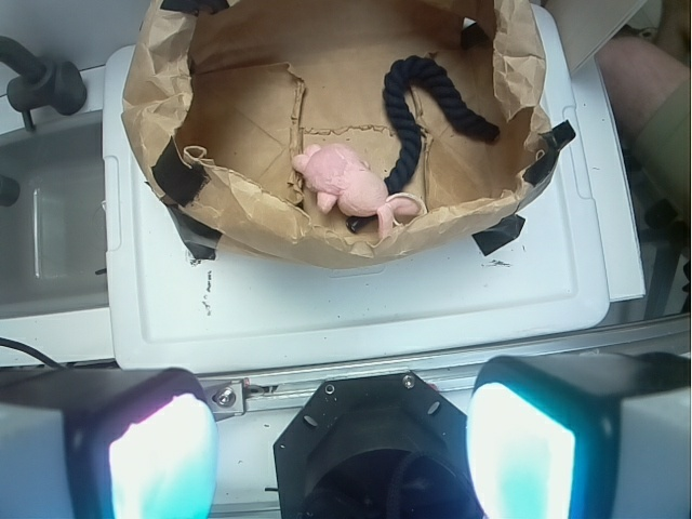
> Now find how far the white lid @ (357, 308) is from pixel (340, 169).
~11.0 centimetres
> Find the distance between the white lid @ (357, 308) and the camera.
~28.8 centimetres
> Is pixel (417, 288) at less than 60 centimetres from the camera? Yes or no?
Yes
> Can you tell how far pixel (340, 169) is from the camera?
~25.4 centimetres
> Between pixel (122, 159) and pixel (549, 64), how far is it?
~38.6 centimetres
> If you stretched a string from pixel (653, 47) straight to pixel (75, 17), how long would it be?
~63.3 centimetres
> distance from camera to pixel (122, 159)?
~30.4 centimetres
